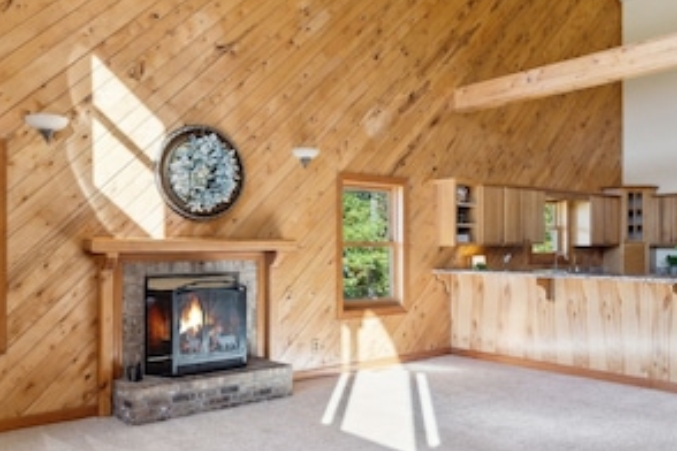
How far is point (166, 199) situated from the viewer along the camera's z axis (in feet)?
18.5

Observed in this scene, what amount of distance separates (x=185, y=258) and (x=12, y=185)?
1.35 meters

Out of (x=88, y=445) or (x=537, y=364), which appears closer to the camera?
(x=88, y=445)

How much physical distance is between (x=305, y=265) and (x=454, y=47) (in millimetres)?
3131

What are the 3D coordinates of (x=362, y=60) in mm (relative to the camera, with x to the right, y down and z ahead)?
(269, -1649, 6965)

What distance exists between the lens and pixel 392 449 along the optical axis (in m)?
4.21

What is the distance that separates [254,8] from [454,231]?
316 centimetres

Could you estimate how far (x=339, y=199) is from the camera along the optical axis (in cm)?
683

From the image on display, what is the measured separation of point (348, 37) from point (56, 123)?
3025 millimetres

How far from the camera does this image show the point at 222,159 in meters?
5.93

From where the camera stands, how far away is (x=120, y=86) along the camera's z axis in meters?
5.47

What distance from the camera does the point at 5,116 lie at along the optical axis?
4.99m

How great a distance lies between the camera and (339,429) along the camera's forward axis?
473 centimetres

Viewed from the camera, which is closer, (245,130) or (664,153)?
(245,130)

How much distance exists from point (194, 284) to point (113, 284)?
604 millimetres

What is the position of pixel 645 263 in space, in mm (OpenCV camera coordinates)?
(4405, 547, 9383)

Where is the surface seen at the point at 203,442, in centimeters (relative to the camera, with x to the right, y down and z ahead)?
(-86, 142, 446)

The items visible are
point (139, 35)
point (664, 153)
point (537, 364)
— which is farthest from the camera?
point (664, 153)

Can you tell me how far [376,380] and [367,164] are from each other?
219 centimetres

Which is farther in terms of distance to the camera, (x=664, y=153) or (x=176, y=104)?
(x=664, y=153)

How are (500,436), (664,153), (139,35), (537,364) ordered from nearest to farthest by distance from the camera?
(500,436)
(139,35)
(537,364)
(664,153)

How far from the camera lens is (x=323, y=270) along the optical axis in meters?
6.69

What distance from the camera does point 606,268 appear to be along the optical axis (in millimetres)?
9430
